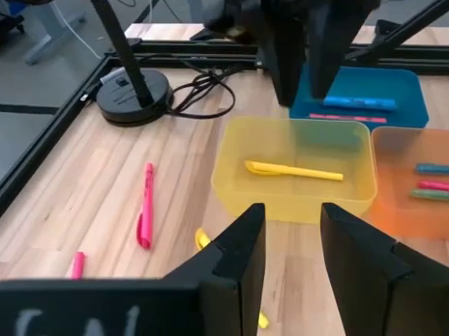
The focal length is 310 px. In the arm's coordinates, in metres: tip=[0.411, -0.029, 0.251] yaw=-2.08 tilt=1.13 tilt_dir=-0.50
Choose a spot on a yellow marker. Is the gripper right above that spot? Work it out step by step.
Yellow marker: pixel (260, 168)
Spot straight below the gripper: below the image
Error right in the image ~ -0.026 m
Error up in the image ~ 0.243 m
Image right, in the arm's axes = (cos(yaw), sin(yaw)) = (cos(-2.08), sin(-2.08)) = (-0.487, -0.873)
Image up, in the arm's axes = (-sin(yaw), cos(yaw)) = (0.873, -0.487)
Move = error right * image right + error up * image up = -0.026 * (-0.487, -0.873) + 0.243 * (0.873, -0.487) = (0.225, -0.096) m
Goal = tip + move = (0.411, -0.029) + (0.225, -0.096) = (0.636, -0.125) m
Length of the move = sqrt(0.225**2 + (-0.096)**2) = 0.245 m
Lined up (within 0.02 m)? 0.245 >= 0.02, so no
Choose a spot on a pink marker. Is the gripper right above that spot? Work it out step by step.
Pink marker: pixel (144, 221)
Spot straight below the gripper: below the image
Error right in the image ~ -0.172 m
Error up in the image ~ 0.163 m
Image right, in the arm's axes = (cos(yaw), sin(yaw)) = (cos(-2.08), sin(-2.08)) = (-0.487, -0.873)
Image up, in the arm's axes = (-sin(yaw), cos(yaw)) = (0.873, -0.487)
Move = error right * image right + error up * image up = -0.172 * (-0.487, -0.873) + 0.163 * (0.873, -0.487) = (0.226, 0.071) m
Goal = tip + move = (0.411, -0.029) + (0.226, 0.071) = (0.637, 0.042) m
Length of the move = sqrt(0.226**2 + 0.071**2) = 0.237 m
Lined up (within 0.02 m)? 0.237 >= 0.02, so no
